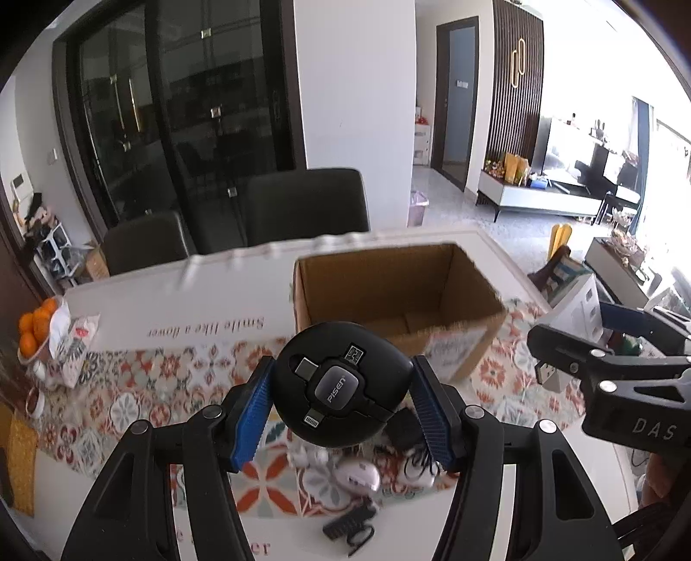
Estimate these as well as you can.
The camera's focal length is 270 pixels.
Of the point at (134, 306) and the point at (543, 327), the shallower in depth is the point at (543, 327).
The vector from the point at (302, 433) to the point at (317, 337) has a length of 0.041m.
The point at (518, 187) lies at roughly 1.894m from the camera.
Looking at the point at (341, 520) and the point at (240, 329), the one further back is the point at (240, 329).
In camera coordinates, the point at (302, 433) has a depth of 0.097m.
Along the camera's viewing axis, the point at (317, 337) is 0.105m out.
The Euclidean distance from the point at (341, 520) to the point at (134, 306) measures 0.631m.
